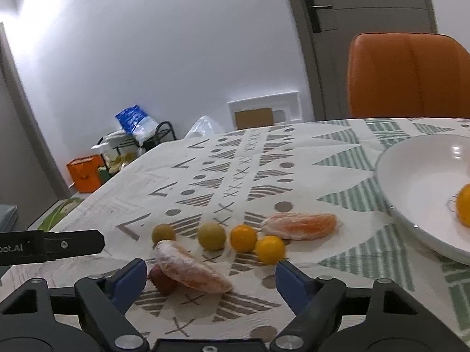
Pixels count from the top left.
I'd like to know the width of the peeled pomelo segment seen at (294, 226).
2.3 cm

